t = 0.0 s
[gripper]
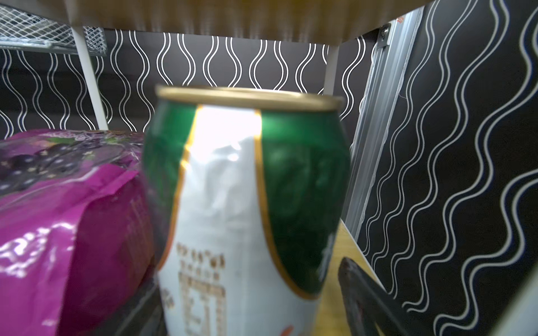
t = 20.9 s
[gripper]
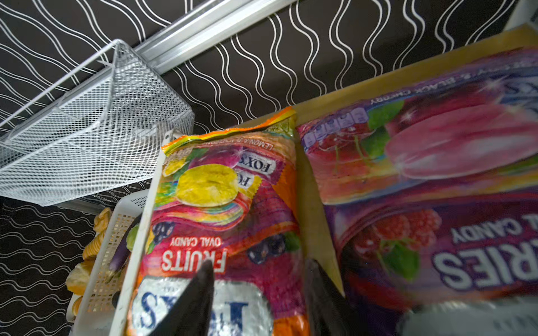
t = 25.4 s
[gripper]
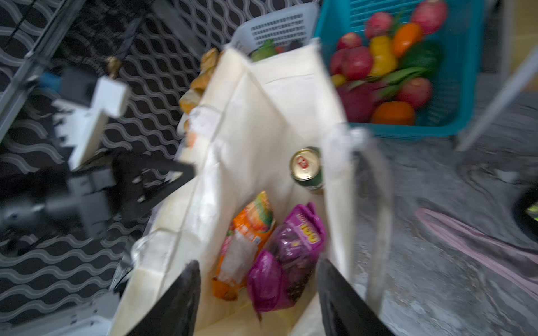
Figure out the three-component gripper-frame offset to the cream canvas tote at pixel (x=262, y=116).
right 0.8 cm, up 1.6 cm, forward 23.3 cm
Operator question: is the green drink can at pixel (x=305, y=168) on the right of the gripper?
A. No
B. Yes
B
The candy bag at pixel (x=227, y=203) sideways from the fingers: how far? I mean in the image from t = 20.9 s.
left 1.9 cm
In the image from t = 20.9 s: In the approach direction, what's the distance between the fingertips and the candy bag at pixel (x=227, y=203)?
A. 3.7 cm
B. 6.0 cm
A
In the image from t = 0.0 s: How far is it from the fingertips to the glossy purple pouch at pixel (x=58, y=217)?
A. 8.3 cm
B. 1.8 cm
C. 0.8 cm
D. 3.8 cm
A
